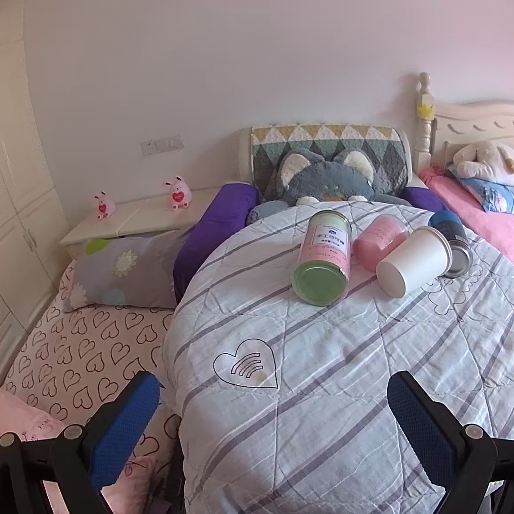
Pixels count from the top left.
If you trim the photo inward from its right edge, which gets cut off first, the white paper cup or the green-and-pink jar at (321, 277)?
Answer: the white paper cup
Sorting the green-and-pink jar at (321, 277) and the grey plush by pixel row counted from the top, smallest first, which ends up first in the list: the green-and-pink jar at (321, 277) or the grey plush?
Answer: the grey plush
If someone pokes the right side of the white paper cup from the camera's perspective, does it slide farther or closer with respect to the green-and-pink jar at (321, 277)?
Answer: closer
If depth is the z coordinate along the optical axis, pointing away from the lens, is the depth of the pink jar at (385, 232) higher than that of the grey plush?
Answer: no
